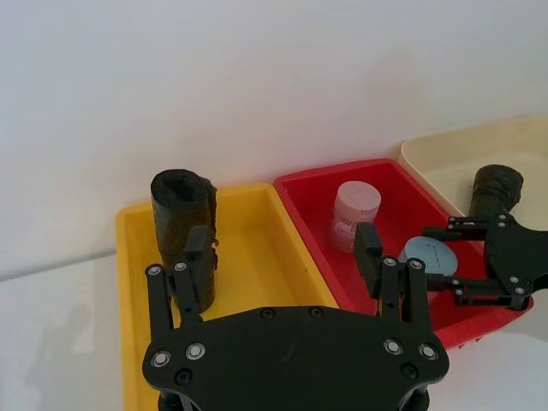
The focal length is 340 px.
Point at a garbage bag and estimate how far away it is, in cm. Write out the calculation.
Pixel: (497, 191)
Edges: (473, 189), (519, 196)
Apparent size = √((519 − 473)² + (196 − 189)²) = 47 px
True size ≈ 6.8 cm
Depth = focal length × true size ÷ apparent size = 340 × 6.8 ÷ 47 = 49.2 cm
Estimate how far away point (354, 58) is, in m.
0.38
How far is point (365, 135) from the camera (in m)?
0.47
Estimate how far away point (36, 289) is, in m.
0.37
